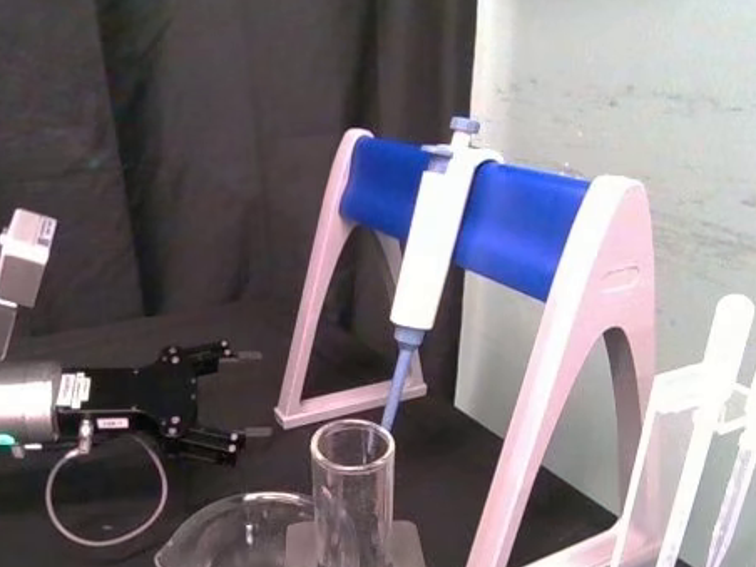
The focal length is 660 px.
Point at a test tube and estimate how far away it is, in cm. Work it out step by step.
Position in the image: (353, 450)
Opposite edges: (318, 548), (388, 548)
Apparent size = 388 - 318 = 70 px
True size ≈ 1.5 cm
Depth = focal length * true size / apparent size = 660 * 1.5 / 70 = 14.1 cm
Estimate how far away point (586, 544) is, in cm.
47.3
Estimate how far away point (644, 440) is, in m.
0.334
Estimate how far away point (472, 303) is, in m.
1.065
